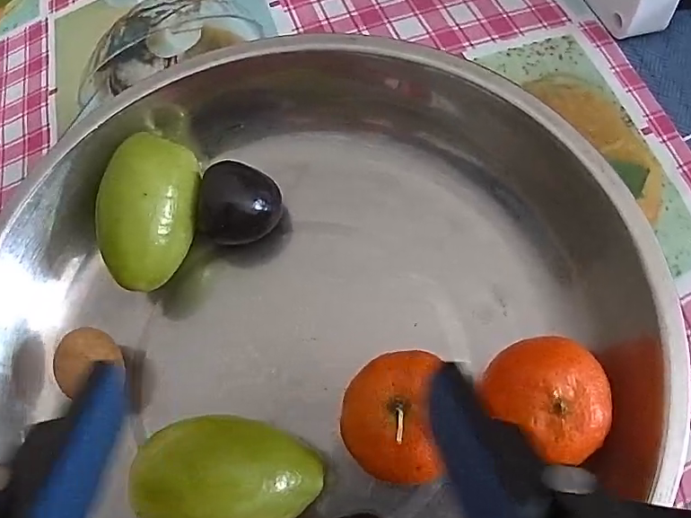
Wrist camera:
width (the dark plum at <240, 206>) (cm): 2.8
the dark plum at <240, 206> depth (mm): 180
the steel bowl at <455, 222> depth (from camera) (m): 0.179
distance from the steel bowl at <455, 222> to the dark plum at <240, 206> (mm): 72
